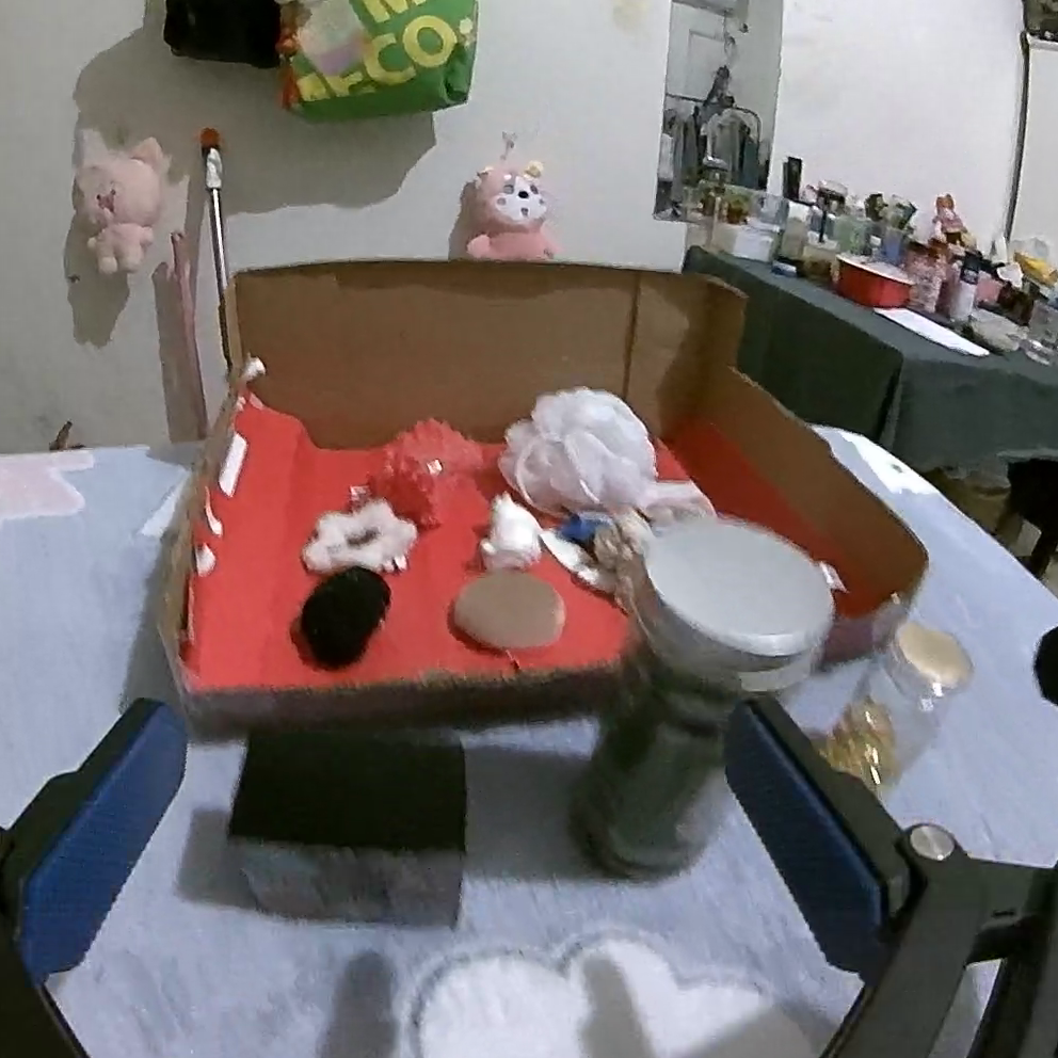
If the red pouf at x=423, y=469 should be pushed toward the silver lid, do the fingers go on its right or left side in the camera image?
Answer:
left
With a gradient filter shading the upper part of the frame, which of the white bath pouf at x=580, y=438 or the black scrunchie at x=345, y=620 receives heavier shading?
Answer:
the white bath pouf
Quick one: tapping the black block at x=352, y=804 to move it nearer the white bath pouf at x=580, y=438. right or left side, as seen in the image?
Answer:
left
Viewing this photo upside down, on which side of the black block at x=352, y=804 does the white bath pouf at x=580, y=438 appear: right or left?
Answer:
left
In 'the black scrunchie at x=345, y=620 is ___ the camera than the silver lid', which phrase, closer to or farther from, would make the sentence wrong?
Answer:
closer to
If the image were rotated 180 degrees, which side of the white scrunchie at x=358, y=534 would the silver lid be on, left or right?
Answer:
left
